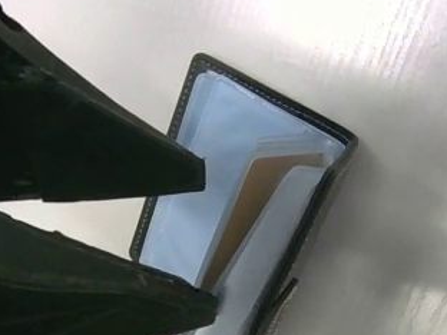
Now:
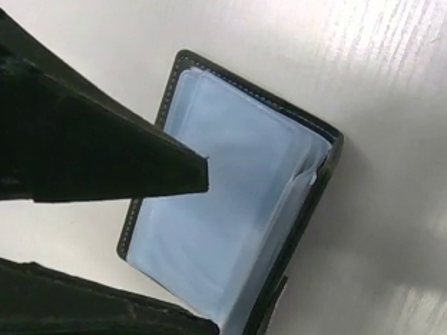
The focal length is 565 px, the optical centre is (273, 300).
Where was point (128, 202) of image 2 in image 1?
[140, 206]
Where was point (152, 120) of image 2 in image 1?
[164, 124]
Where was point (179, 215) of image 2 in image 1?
[185, 218]
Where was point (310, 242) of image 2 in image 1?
[314, 244]
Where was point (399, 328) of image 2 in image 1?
[402, 329]
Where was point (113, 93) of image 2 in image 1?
[120, 99]
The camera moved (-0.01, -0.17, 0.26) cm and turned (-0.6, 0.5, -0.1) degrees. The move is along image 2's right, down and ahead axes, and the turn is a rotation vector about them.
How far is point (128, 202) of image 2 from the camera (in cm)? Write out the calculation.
Match in image 1: (140, 206)
Lens distortion: small
Without the rotation = (140, 206) rotated by (0.6, -0.5, 0.1) degrees = (135, 199)
Shift in x = 135 - 128 = 7 px, too small to triangulate
Depth by eye ~ 28.1 cm
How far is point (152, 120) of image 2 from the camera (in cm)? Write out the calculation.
Match in image 1: (164, 124)
Lens distortion: small
Without the rotation = (164, 124) rotated by (0.6, -0.5, 0.1) degrees = (159, 117)
Shift in x = 159 - 152 = 7 px, too small to triangulate
Depth by eye ~ 26.1 cm
